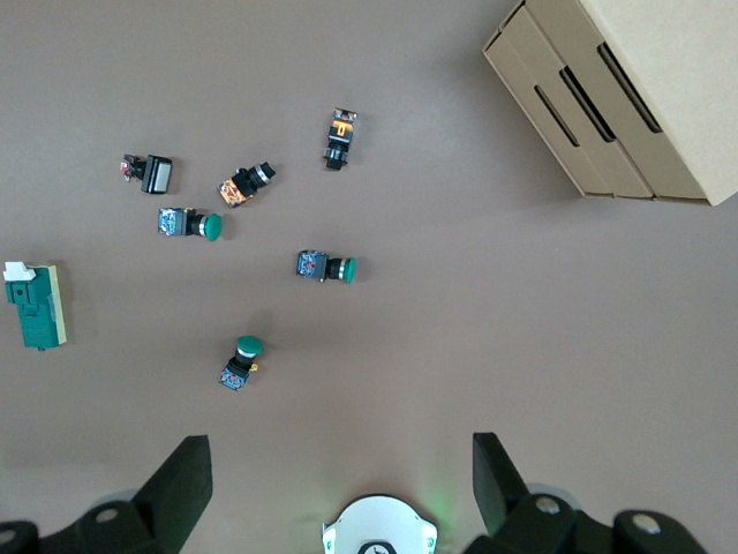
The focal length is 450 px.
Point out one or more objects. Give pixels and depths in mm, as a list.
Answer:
- load switch [35,304]: 626 mm

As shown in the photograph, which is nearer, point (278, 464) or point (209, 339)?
point (209, 339)

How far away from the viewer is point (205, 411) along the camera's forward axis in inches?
27.59

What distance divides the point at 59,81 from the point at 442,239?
56.4cm

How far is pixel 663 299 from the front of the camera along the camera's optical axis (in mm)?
644

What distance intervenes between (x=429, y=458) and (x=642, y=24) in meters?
0.619

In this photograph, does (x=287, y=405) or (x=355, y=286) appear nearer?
(x=355, y=286)

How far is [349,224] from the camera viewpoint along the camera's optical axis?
631mm

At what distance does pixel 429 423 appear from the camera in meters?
0.696

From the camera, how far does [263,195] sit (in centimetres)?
62.5

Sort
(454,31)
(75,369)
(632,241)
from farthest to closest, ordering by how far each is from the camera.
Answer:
1. (75,369)
2. (632,241)
3. (454,31)

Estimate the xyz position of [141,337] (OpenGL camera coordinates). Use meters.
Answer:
(-0.351, -0.089, -0.676)

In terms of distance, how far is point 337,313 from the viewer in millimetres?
660

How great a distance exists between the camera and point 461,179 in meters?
0.614

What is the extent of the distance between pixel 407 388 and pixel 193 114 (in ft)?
1.634

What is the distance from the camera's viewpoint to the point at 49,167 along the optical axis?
2.044 ft

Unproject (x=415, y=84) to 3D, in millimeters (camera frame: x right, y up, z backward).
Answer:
(58, 257, -589)

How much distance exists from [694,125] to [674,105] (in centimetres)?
2.4
